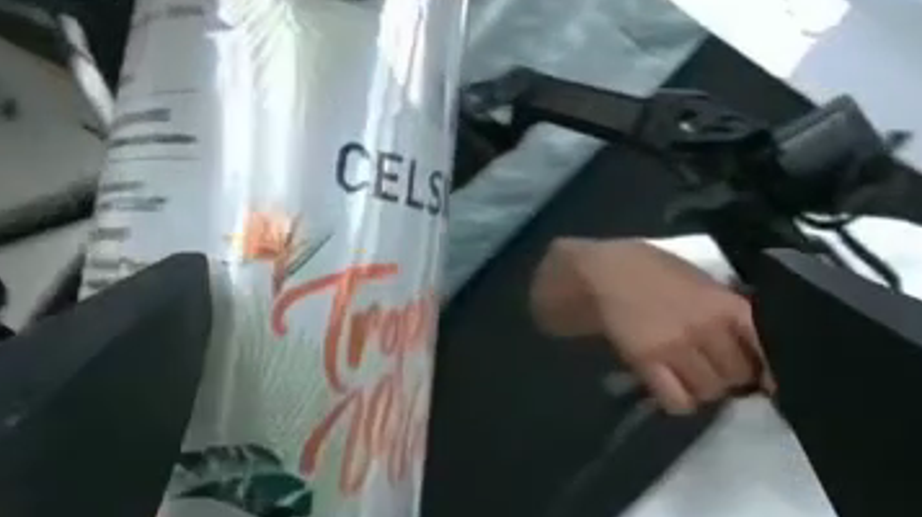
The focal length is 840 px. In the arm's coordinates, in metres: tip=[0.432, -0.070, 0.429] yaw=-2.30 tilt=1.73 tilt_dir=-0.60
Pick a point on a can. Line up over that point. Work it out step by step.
Can: at (308, 270)
Going straight down, the gripper lands at: (323, 490)
Offset right in the picture ≈ -0.019 m
Offset up in the picture ≈ 0.011 m
Picture right, in the arm's axes = (cos(yaw), sin(yaw)) = (cos(-2.30), sin(-2.30)) = (-0.666, -0.746)
Picture up, in the arm's axes = (-sin(yaw), cos(yaw)) = (0.746, -0.666)
Move = offset right × picture right + offset up × picture up = -0.019 × (-0.666, -0.746) + 0.011 × (0.746, -0.666) = (0.021, 0.007) m
New position = tip + move = (0.432, -0.070) + (0.021, 0.007) = (0.453, -0.063) m
Distance to move = √(0.021² + 0.007²) = 0.022 m
Lined up before the move (within 0.02 m)? 0.022 ≥ 0.02, so no
